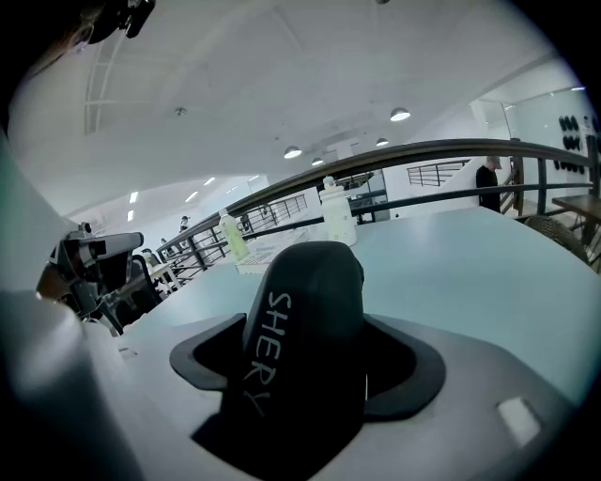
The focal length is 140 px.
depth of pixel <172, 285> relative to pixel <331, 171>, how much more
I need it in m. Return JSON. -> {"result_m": 2.02}
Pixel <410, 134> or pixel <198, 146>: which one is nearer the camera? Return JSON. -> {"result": "pixel <198, 146>"}
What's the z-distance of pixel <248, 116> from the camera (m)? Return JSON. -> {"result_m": 2.77}
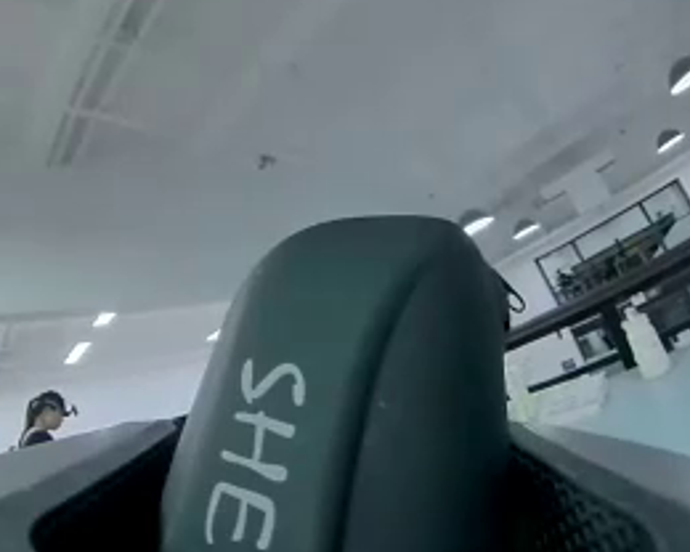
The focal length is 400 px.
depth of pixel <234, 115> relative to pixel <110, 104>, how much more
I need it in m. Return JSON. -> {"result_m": 0.86}
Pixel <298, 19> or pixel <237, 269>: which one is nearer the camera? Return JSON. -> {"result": "pixel <298, 19>"}
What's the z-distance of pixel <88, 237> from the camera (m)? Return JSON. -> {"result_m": 3.35}
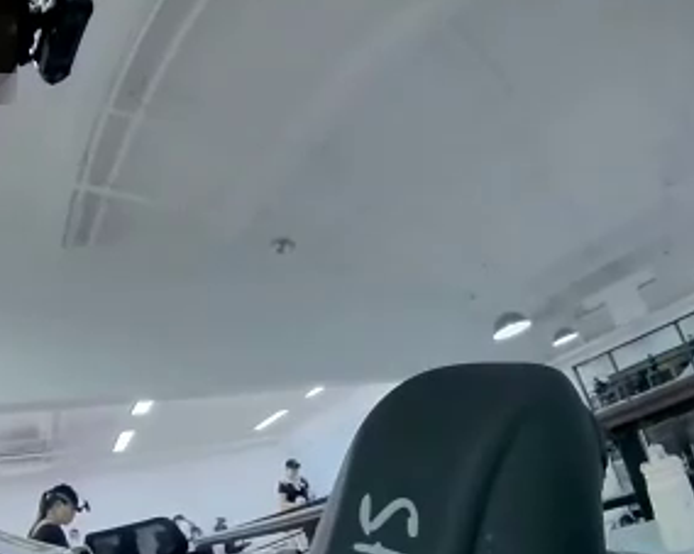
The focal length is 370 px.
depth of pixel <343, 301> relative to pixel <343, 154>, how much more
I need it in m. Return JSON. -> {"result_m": 1.26}
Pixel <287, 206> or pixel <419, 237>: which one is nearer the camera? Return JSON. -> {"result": "pixel <287, 206>"}
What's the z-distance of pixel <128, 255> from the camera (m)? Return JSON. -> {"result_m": 3.32}
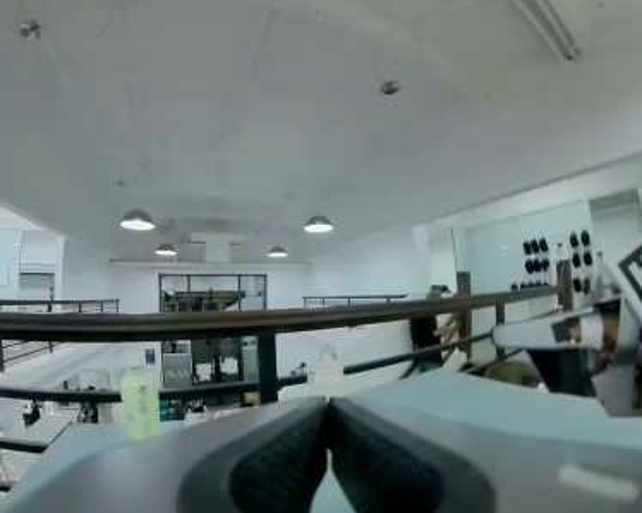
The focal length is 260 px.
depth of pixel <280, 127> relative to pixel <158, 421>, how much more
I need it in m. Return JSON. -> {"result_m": 3.37}
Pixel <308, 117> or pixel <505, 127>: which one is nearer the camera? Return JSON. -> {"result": "pixel <505, 127>"}
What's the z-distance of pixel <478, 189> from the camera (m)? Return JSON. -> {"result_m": 3.20}
